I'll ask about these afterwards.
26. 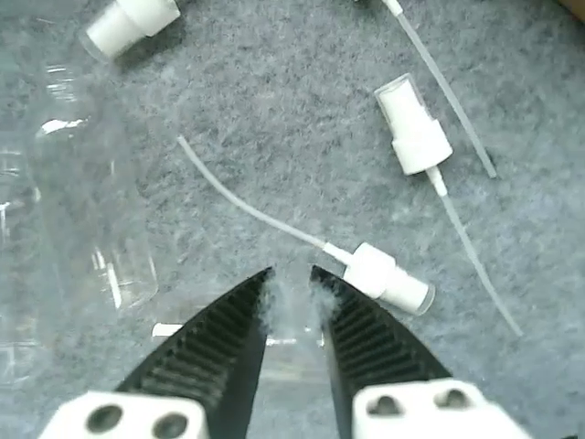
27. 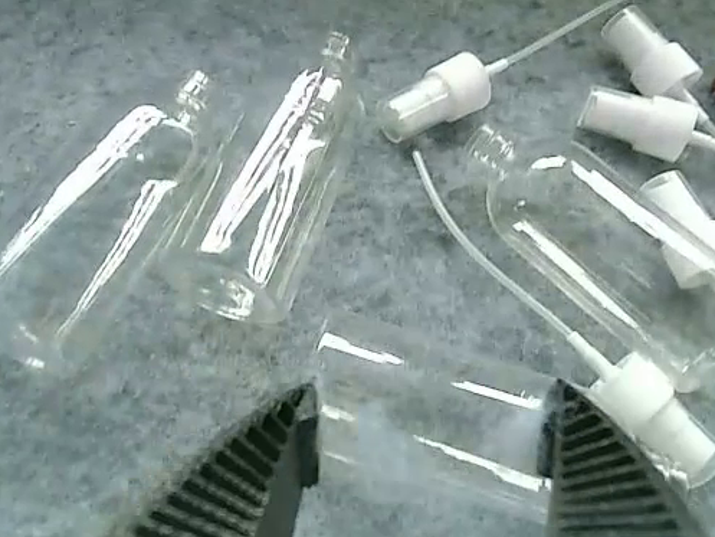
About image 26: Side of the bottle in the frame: left.
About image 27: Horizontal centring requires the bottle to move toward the right.
